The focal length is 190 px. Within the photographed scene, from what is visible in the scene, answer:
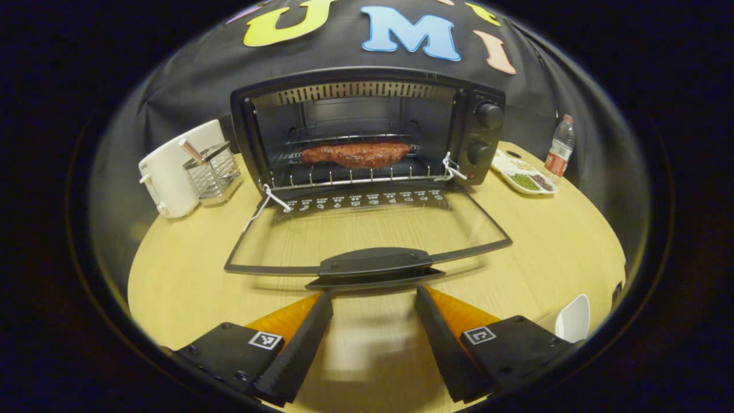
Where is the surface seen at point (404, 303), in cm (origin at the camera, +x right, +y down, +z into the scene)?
(3.5, 10.2, 14.9)

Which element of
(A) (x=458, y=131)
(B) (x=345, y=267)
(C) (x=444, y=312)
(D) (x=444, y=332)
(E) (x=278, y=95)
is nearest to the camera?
(D) (x=444, y=332)

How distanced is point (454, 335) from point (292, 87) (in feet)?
0.893

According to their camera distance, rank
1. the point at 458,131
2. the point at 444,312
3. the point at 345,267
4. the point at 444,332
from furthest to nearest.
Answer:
the point at 458,131
the point at 345,267
the point at 444,312
the point at 444,332

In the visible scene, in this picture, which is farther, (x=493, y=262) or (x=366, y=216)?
(x=366, y=216)

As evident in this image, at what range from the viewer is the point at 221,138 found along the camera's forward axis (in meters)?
0.354

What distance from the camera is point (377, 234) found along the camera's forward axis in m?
0.223

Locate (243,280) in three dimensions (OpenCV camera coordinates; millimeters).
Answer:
(-145, 98, 168)

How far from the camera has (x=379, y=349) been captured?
0.109m

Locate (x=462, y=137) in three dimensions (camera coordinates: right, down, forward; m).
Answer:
(0.129, -0.107, 0.213)

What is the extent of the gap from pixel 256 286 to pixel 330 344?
0.361 feet

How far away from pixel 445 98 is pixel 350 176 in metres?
0.185

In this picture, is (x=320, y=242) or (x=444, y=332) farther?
(x=320, y=242)

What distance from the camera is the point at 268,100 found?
167 mm

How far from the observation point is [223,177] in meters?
0.288

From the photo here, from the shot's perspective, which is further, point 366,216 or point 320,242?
point 366,216

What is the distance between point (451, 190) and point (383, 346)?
0.835 ft

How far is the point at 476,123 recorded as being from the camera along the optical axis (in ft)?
0.640

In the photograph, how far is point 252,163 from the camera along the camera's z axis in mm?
216

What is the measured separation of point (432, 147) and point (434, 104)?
0.083 m

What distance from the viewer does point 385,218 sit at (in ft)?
0.810

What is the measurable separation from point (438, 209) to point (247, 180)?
40.2cm

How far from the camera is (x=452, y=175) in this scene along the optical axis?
9.57 inches
